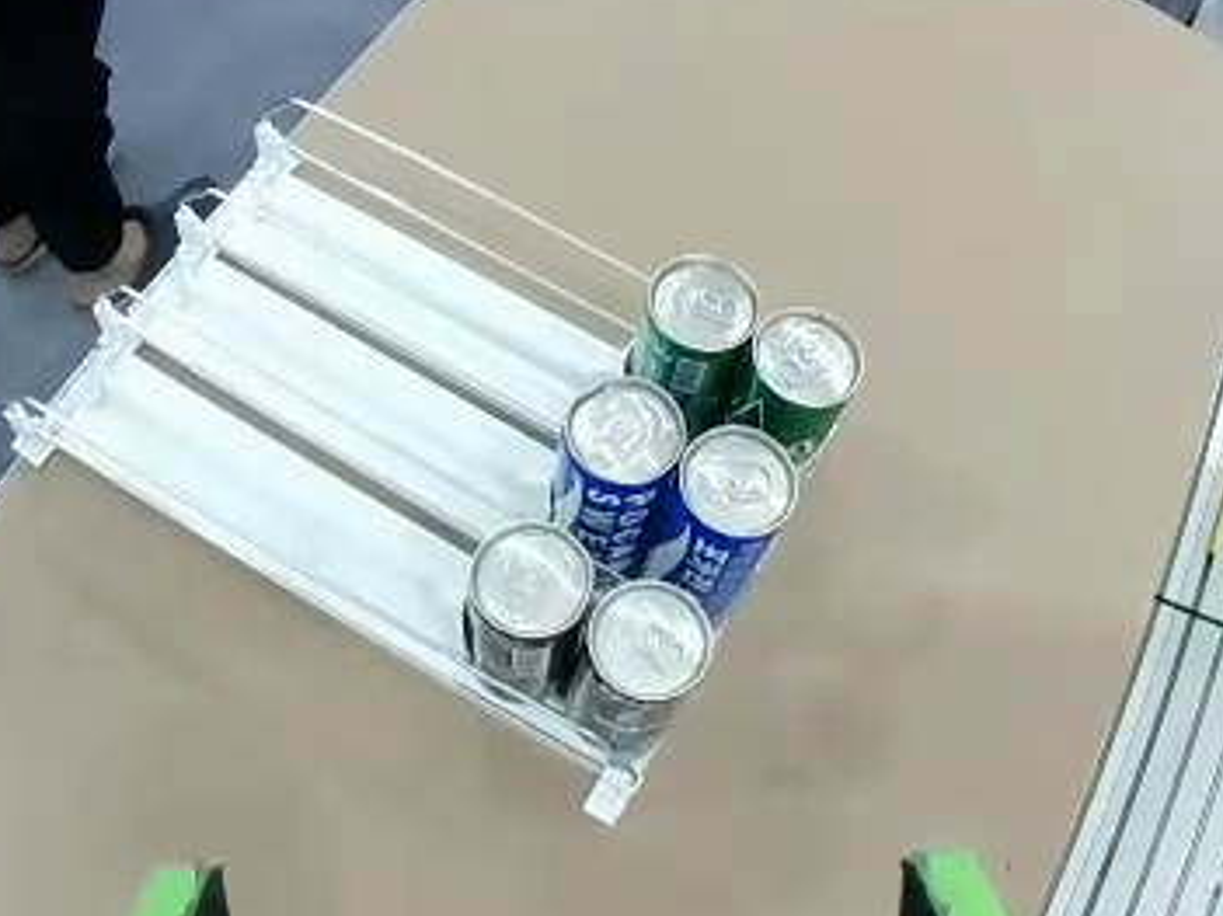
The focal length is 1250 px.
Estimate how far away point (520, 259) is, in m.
0.73
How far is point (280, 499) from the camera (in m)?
0.65
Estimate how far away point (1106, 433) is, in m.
0.72
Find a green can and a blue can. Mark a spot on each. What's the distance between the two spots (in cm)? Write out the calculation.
Green can: at (810, 360), depth ≈ 55.3 cm
Blue can: at (729, 496), depth ≈ 52.1 cm
Difference across the image ≈ 7.3 cm
Depth difference = 55.3 − 52.1 = 3.2 cm
Straight-line distance = √(difference across the image² + depth difference²) = √(7.3² + 3.2²) = 8.0 cm
